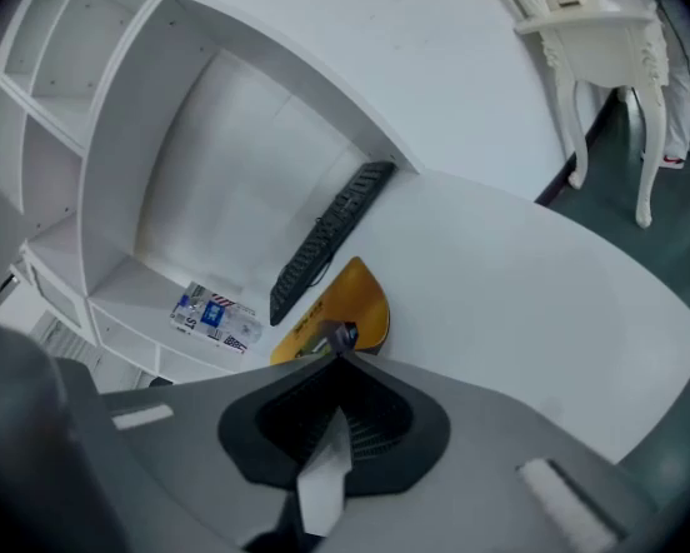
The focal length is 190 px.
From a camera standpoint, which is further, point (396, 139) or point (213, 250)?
point (213, 250)

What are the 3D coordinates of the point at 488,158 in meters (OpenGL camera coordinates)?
(0.152, 0.123, -0.149)

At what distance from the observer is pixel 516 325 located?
0.352 ft

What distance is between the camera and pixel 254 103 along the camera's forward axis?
1.089 feet

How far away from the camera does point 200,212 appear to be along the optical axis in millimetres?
483

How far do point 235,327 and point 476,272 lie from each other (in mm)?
541

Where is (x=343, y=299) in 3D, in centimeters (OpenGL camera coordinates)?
(-0.3, -3.5, -28.2)

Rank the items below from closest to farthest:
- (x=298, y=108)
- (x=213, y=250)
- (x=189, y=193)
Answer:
(x=298, y=108)
(x=189, y=193)
(x=213, y=250)

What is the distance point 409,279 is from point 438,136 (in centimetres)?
18.8

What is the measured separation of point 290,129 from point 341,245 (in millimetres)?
338

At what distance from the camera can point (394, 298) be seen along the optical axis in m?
0.211

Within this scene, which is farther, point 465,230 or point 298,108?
point 298,108

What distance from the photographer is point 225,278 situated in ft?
2.139

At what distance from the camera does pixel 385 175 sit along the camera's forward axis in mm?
340

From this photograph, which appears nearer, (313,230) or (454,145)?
(454,145)

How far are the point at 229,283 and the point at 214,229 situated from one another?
22.9 cm

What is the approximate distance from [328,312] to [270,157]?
43.1cm

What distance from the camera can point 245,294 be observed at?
64.7 cm

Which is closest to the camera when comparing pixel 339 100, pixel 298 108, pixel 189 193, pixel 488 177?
pixel 488 177

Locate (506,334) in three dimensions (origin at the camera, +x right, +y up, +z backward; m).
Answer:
(0.117, -0.044, -0.110)

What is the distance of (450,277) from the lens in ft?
0.552

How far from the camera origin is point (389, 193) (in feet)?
1.065

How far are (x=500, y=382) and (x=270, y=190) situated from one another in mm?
591
